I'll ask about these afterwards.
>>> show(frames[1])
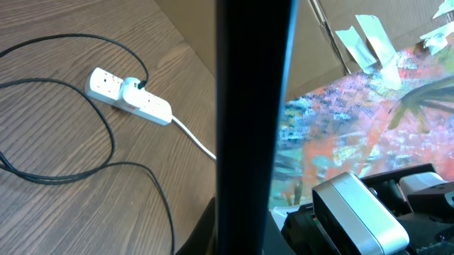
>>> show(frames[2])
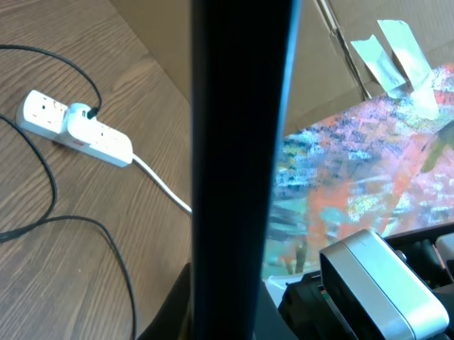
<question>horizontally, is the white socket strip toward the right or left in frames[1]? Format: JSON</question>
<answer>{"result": "left"}</answer>
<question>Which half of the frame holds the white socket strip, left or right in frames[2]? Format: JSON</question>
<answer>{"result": "left"}</answer>
